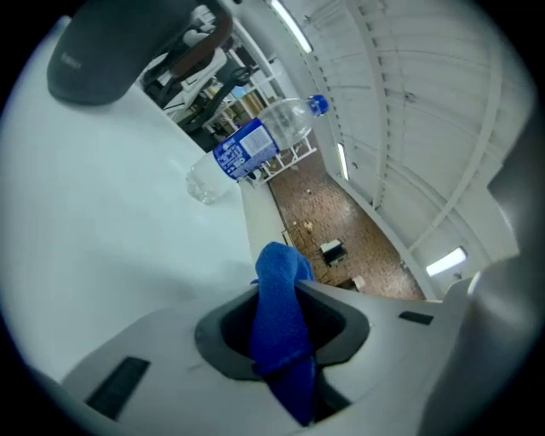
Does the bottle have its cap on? Yes, the bottle is closed with a blue cap.
Is the gap between the camera and the cloth near (278, 315) smaller than 0.1 ft? Answer yes or no. No.
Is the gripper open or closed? The gripper is closed on a blue cloth.
Guess how far the spot at pixel (312, 249) is from the lens. Answer in a sentence. The spot at pixel (312, 249) appears at a camera distance of 11.7 ft.
Need depth of the spot at pixel (255, 182) from the camera. Answer in a sentence. In camera coordinates, the spot at pixel (255, 182) has a depth of 11.1 ft.
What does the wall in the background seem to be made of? The reddish-brown wall seems to be made of brick.
